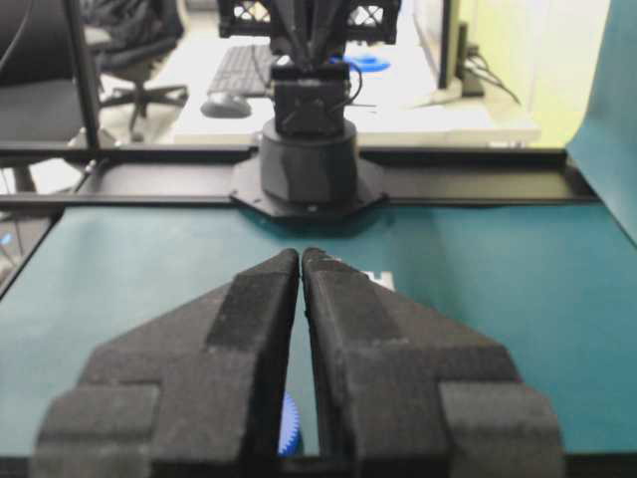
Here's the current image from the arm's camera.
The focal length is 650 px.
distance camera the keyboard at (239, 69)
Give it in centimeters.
Around 140.1 cm.
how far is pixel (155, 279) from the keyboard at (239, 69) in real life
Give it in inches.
Straight line: 33.1 in.
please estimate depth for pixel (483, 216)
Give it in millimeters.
It's roughly 794 mm from the lens.
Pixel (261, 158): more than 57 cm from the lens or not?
yes
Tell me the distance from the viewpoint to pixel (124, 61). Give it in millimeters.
About 2602 mm from the camera.
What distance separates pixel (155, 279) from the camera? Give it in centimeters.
Close to 67.2 cm.
